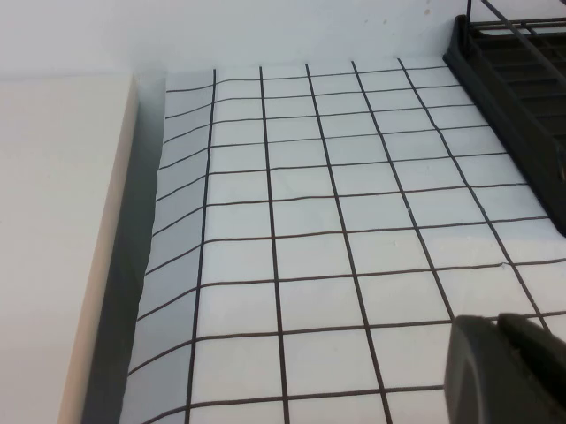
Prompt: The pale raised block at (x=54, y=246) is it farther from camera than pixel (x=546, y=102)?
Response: No.

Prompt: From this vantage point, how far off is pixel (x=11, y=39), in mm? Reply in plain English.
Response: The camera sees pixel (x=11, y=39) at a depth of 564 millimetres.

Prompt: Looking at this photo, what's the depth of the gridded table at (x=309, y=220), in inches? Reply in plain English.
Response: The distance from the camera to the gridded table at (x=309, y=220) is 16.2 inches.

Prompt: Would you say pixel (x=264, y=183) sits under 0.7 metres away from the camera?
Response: Yes.

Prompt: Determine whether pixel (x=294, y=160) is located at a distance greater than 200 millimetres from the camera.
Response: Yes.

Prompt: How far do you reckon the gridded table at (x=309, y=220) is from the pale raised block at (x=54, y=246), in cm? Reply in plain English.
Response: In the real scene, the gridded table at (x=309, y=220) and the pale raised block at (x=54, y=246) are separated by 19.0 centimetres, point to point.

